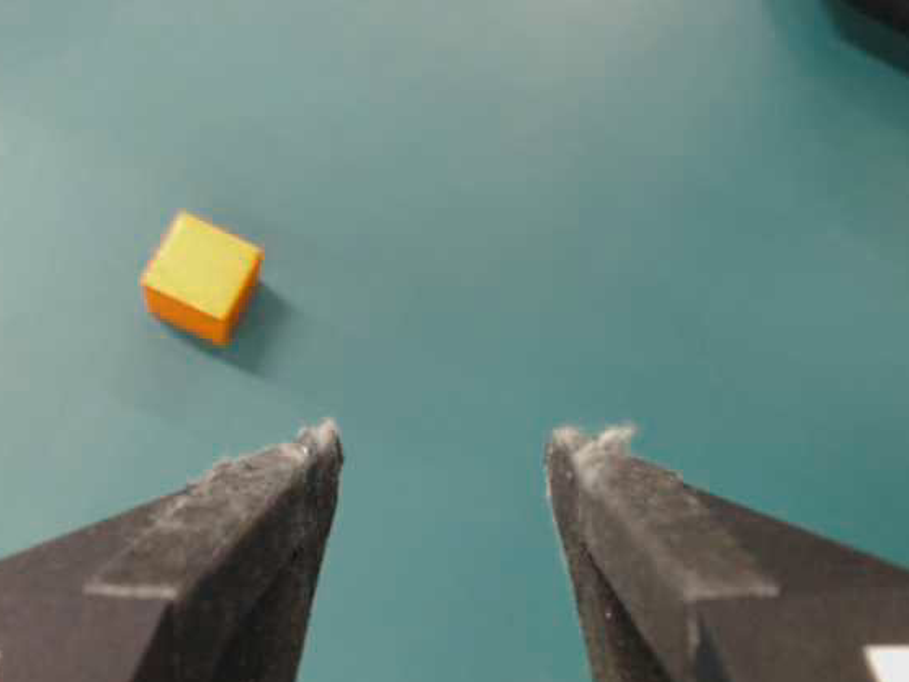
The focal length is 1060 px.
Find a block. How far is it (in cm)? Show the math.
Location: (201, 277)
Edges: (152, 255), (249, 303)
Size in the image = sqrt((249 - 152)^2 + (303 - 255)^2) = 108 px
Actual size ≈ 3.1 cm
Distance from the camera = focal length * actual size / size in the image = 1060 * 3.1 / 108 = 30.4 cm
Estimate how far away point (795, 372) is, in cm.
37.0
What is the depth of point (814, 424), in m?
0.37
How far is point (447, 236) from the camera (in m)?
0.35
